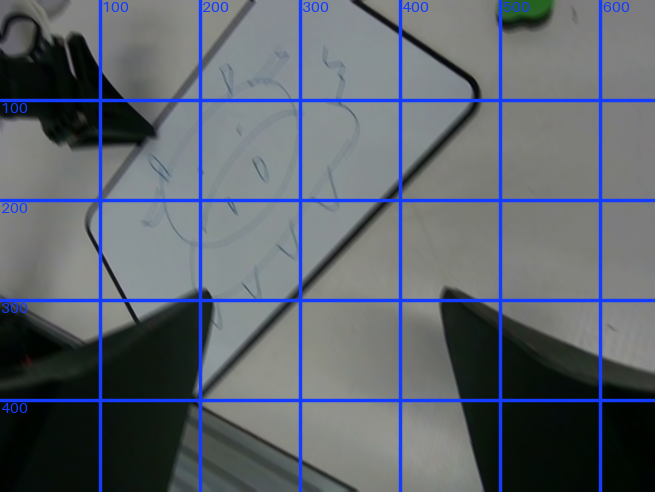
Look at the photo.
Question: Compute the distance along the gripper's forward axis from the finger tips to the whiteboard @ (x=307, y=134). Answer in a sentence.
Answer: The forward offset of the whiteboard @ (x=307, y=134) from the gripper's fingertips along the approach axis is 0.264 meters.

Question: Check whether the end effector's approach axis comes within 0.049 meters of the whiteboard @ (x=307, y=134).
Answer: Nope.

